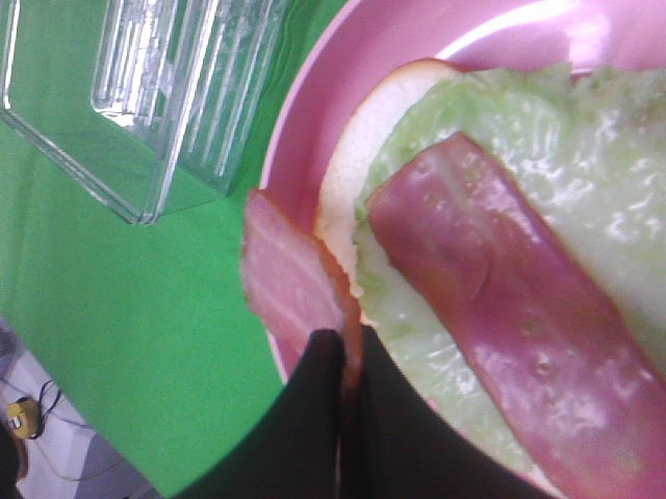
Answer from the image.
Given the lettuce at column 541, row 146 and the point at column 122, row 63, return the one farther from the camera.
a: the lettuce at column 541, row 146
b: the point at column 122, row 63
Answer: b: the point at column 122, row 63
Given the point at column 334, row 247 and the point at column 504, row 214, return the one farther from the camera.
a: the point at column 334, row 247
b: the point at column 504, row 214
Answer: a: the point at column 334, row 247
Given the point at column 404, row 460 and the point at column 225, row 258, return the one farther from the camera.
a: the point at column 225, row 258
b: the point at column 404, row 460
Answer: a: the point at column 225, row 258
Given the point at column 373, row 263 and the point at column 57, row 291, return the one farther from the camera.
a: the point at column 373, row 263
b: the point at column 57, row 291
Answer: b: the point at column 57, row 291
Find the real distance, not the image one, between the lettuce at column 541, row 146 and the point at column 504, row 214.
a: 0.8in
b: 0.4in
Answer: a: 0.8in
